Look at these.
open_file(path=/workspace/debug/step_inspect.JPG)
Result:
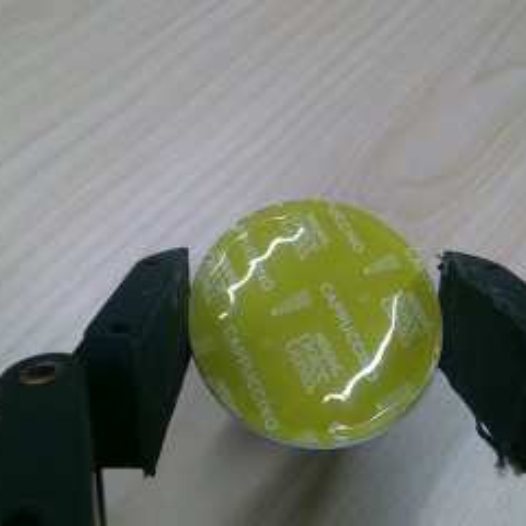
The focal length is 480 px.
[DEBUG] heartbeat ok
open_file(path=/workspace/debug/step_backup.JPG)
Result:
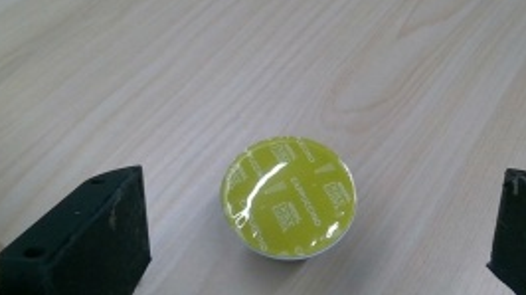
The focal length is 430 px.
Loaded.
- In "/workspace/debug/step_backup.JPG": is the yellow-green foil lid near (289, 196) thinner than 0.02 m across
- No.
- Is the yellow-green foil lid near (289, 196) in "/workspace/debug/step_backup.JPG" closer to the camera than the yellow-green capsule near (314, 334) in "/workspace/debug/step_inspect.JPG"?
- No.
